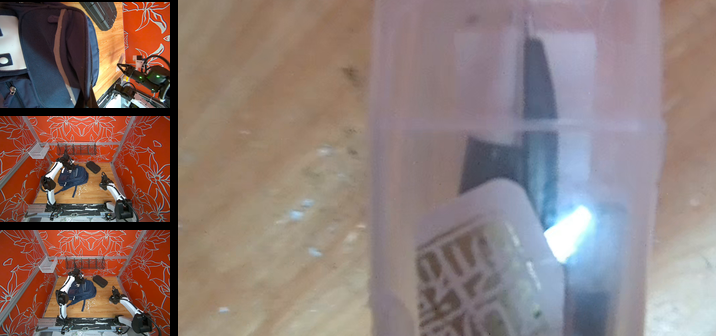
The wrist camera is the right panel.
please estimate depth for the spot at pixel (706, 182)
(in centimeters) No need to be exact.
Maybe 13 centimeters.

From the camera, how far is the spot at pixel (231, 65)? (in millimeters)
Depth: 173 millimeters.

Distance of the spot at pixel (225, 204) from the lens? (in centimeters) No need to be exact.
It's 18 centimeters away.

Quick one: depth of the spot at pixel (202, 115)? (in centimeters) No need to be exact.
Somewhere near 18 centimeters.

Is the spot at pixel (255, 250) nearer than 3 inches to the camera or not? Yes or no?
no

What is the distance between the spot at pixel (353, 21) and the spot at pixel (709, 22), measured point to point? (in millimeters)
My estimate is 110 millimeters.

